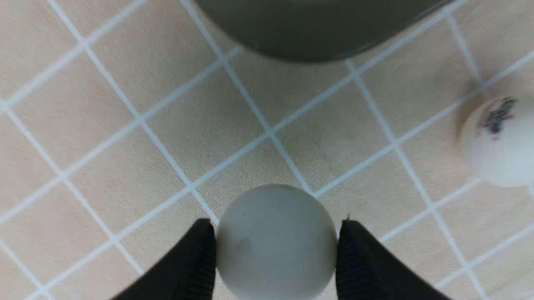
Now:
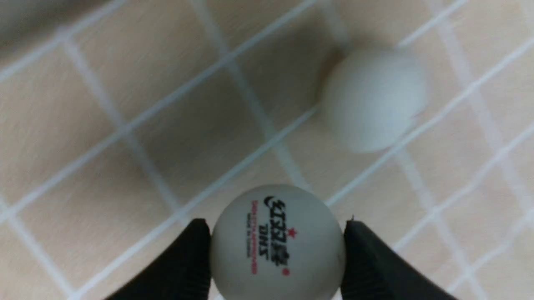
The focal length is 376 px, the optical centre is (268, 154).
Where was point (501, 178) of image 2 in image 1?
out of view
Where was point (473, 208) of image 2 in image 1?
out of view
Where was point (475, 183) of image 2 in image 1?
out of view
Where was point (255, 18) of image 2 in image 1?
out of view
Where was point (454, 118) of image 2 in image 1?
out of view
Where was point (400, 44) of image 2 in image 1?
out of view
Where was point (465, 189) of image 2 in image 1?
out of view
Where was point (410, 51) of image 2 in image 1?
out of view
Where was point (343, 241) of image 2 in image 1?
on the gripper
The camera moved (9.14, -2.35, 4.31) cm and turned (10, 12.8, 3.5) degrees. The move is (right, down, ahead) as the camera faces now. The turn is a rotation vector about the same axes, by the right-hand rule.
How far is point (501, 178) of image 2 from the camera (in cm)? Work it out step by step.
Same point in image 1: out of view, so can't triangulate
Depth by eye ~ 19.8 cm
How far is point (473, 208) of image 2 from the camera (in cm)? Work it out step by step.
Same point in image 1: out of view, so can't triangulate
Depth by eye ~ 19.4 cm
